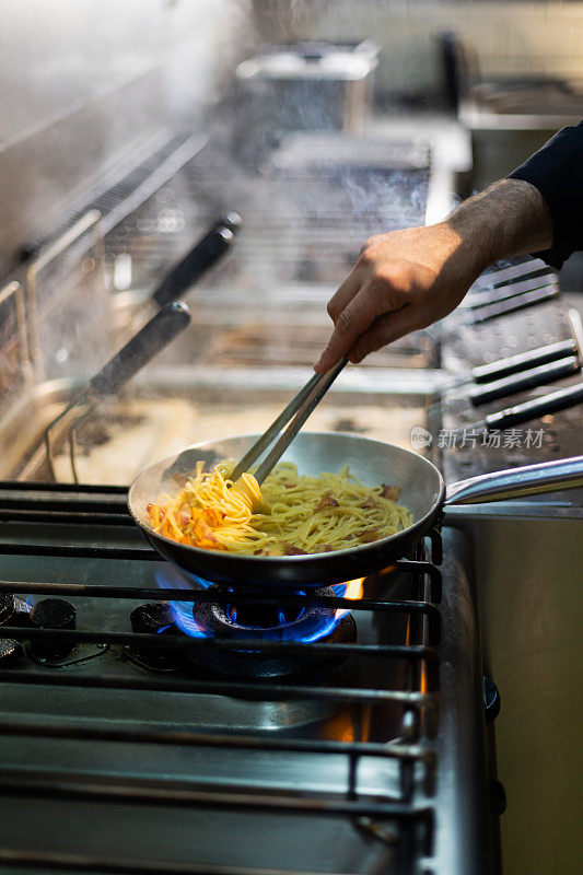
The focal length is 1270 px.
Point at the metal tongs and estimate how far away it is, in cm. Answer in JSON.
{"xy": [293, 427], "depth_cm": 105.5}
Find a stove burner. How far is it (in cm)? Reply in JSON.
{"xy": [269, 631], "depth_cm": 99.7}
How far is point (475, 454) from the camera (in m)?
1.262
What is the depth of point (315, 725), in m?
0.952
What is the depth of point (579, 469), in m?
1.055
